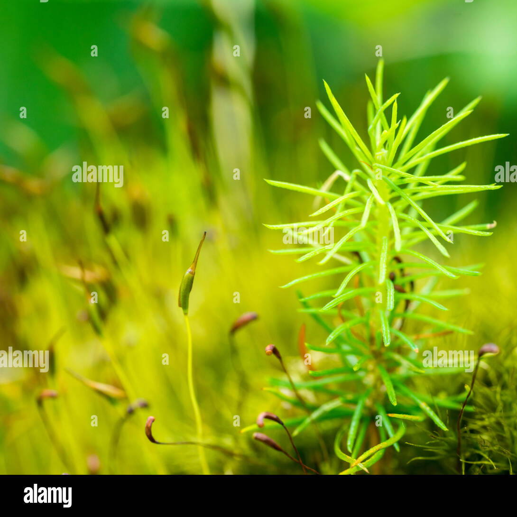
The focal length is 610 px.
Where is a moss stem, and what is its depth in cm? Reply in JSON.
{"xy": [194, 398], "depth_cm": 4.9}
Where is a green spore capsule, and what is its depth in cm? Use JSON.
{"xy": [189, 281], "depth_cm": 4.0}
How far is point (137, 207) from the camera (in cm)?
5.8
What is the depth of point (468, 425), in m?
0.045
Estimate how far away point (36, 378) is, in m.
0.059
